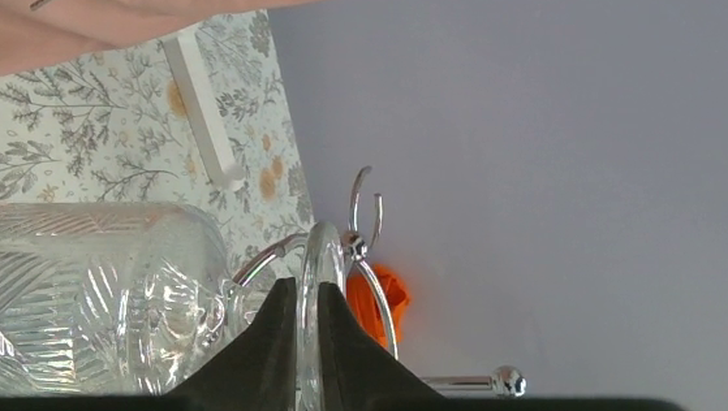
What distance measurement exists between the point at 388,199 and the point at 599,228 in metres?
0.298

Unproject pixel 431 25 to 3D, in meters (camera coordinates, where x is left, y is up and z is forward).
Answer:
(-0.090, 0.244, 0.772)

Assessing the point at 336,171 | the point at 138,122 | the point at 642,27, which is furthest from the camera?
the point at 336,171

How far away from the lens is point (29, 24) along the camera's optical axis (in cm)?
33.0

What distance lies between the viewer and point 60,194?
38.9cm

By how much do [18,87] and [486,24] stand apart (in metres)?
0.576

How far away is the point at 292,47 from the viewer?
31.97 inches

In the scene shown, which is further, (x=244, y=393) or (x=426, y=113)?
(x=426, y=113)

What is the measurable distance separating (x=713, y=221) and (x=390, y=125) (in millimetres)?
441

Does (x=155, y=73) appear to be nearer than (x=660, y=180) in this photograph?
Yes

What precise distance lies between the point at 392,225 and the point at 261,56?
12.91 inches

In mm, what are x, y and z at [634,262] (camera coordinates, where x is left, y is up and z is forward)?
(-371, -79, 799)

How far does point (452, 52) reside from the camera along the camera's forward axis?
775mm

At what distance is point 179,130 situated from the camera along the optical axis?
1.748 feet

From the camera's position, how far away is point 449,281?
88.4cm

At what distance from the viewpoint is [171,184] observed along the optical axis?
51.3cm

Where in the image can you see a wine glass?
(70, 297)

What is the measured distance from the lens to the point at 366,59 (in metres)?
0.808
